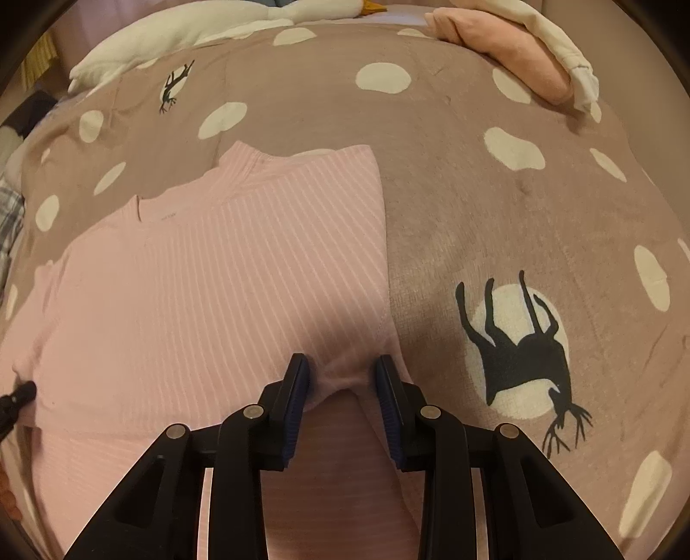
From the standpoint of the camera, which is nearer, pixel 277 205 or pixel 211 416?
pixel 211 416

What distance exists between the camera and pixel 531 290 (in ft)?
0.409

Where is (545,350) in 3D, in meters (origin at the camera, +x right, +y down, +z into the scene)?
(0.106, 0.028, 0.109)

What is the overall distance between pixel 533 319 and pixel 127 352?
0.771 ft

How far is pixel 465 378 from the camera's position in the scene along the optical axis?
0.109 metres

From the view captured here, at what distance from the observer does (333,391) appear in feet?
0.360

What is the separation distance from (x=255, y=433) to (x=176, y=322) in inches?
3.67

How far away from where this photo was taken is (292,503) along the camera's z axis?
88 millimetres

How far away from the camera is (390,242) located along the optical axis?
0.145 m

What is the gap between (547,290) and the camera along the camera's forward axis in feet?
0.405

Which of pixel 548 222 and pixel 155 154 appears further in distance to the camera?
pixel 155 154

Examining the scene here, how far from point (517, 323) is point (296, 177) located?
0.536 feet

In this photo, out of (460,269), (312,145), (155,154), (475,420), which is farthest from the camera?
(155,154)

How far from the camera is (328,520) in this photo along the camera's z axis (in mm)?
83

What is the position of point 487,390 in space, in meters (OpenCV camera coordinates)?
(0.066, 0.043, 0.105)

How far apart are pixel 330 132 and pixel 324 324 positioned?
0.180m

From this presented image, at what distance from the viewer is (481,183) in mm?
163
